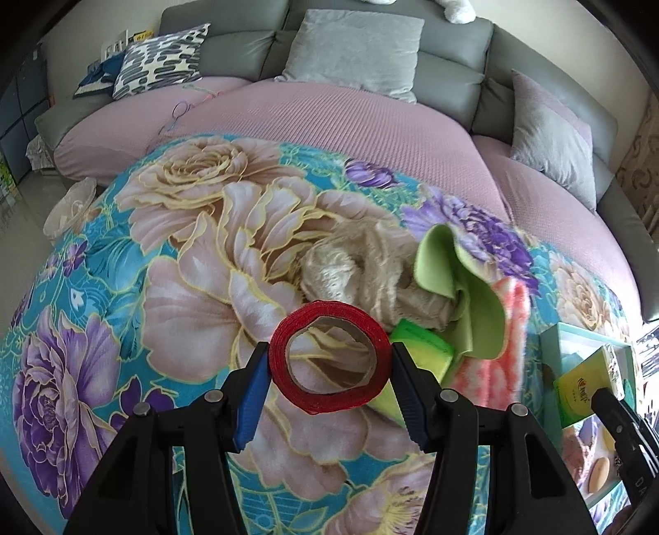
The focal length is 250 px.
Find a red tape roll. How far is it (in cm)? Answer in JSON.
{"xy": [314, 403], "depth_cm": 10.3}
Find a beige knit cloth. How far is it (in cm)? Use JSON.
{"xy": [362, 266], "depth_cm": 18.4}
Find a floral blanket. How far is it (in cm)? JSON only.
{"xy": [179, 270], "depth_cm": 18.7}
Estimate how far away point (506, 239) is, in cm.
27.8
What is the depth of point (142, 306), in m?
0.168
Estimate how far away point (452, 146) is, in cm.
42.4
